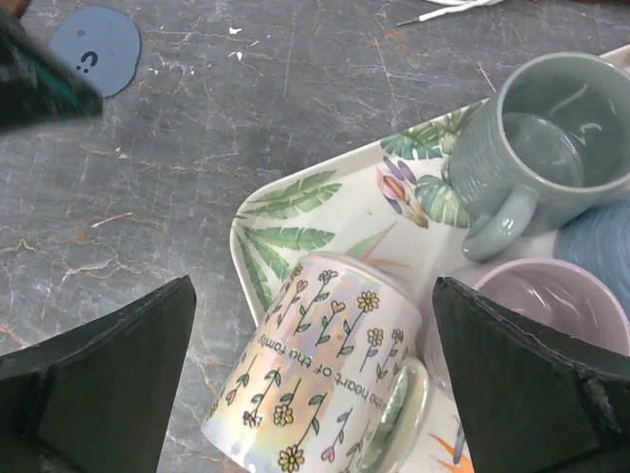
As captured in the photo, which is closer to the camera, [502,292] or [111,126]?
[502,292]

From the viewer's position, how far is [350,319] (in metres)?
0.220

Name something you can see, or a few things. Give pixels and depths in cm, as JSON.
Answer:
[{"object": "leaf-patterned tray", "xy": [295, 212], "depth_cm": 32.8}, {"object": "flower-printed cup", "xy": [325, 374], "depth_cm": 21.0}]

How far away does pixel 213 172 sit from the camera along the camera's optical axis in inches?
13.46

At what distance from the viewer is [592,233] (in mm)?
273

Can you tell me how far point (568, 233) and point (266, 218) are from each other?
0.221m

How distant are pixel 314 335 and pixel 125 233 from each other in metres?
0.197

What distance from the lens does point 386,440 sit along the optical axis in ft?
0.946

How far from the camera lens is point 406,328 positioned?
0.769 feet

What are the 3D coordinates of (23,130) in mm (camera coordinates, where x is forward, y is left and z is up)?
(170, 117, 42)

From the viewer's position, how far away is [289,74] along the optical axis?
1.170 ft

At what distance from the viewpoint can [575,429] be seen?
0.068 meters

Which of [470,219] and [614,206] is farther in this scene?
[470,219]

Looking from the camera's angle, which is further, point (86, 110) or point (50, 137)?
point (50, 137)

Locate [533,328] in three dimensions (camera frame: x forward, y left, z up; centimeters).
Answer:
(9.6, -4.9, -2.1)

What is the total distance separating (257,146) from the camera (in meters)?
0.345

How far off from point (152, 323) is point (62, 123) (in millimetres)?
118

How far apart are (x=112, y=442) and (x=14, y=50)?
0.473 feet
